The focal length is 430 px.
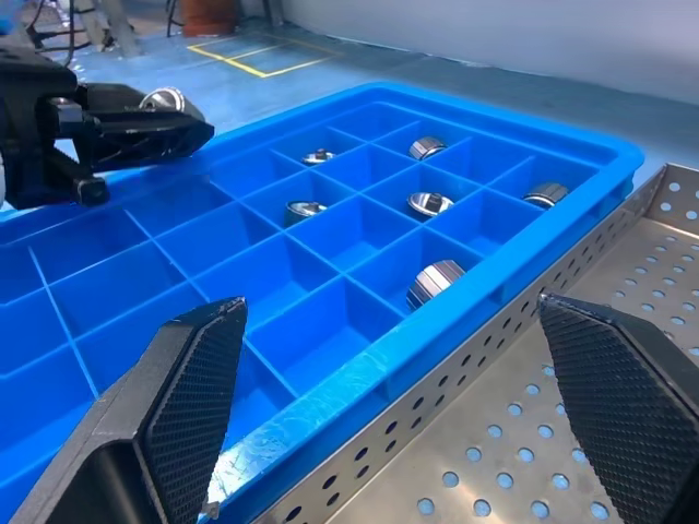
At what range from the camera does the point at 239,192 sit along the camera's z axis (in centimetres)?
33.6

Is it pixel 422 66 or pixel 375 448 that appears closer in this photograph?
pixel 375 448

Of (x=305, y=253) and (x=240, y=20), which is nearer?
(x=305, y=253)

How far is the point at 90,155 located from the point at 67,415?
0.14m

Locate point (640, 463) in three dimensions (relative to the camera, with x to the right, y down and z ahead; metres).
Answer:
(0.049, 0.033, 0.069)

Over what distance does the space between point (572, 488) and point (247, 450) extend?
5.45 inches

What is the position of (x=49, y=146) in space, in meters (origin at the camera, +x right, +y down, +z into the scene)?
(-0.151, -0.059, 0.219)

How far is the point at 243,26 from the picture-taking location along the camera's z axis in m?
1.01

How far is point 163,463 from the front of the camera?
0.205 ft

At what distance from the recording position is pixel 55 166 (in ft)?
0.73

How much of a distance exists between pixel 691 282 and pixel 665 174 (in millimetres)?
77

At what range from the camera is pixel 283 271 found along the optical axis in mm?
265

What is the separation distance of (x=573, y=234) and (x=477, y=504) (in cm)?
14.2

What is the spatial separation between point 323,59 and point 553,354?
74.3 centimetres

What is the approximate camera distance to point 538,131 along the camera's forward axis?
29.2 centimetres

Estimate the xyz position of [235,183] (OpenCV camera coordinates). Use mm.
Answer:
(-83, -60, 332)

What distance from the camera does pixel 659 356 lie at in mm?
70

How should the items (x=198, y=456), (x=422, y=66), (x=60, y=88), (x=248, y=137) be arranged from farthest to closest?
(x=422, y=66)
(x=248, y=137)
(x=60, y=88)
(x=198, y=456)

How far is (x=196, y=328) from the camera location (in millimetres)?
78

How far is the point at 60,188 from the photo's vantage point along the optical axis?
22.9 centimetres

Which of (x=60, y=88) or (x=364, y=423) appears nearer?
(x=364, y=423)

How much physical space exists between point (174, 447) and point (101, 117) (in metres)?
0.22

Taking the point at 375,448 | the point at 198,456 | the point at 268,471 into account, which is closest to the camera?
the point at 198,456
